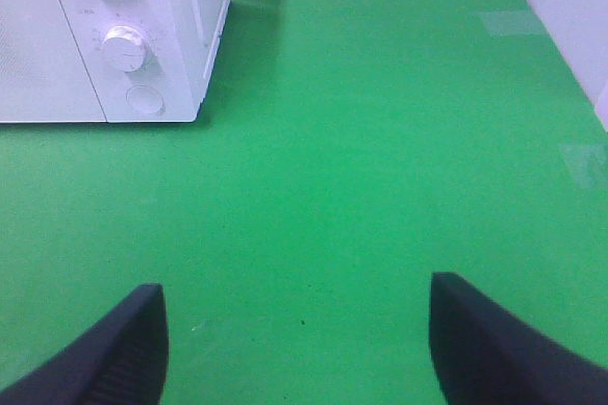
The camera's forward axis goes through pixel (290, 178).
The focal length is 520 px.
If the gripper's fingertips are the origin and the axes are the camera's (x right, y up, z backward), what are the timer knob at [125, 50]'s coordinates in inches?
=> (-5.6, 5.6, -13.0)
